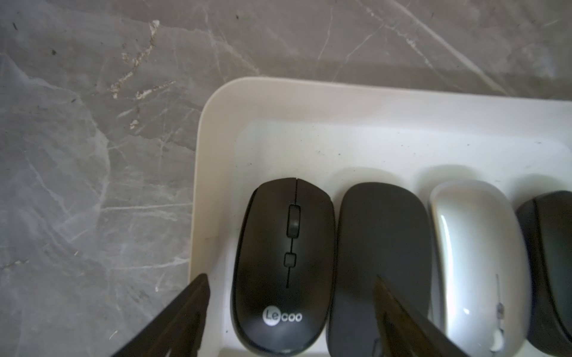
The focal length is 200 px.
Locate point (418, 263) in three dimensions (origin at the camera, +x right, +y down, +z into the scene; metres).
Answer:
(0.079, 0.051, 0.120)

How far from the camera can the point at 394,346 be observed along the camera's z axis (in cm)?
7.8

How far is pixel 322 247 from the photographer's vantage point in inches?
4.52

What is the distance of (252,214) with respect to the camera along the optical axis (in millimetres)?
113

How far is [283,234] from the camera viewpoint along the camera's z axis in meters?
0.111

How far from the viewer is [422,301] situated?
118 mm

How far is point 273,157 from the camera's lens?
144 mm

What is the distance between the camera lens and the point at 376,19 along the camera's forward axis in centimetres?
15.3

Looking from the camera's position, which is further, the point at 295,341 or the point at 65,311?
the point at 65,311

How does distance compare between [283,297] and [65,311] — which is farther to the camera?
[65,311]

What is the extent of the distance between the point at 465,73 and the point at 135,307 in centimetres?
28.8

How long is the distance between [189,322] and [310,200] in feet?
0.255

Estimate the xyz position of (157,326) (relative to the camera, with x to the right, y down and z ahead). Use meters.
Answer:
(-0.043, 0.048, 0.066)

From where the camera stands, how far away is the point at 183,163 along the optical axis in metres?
0.143

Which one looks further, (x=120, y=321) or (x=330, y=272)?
(x=120, y=321)

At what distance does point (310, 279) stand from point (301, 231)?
0.081ft

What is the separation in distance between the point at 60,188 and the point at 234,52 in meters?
0.152

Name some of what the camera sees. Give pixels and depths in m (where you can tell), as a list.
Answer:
- white storage box [217, 123]
- black Lecoo mouse [282, 262]: 0.108 m
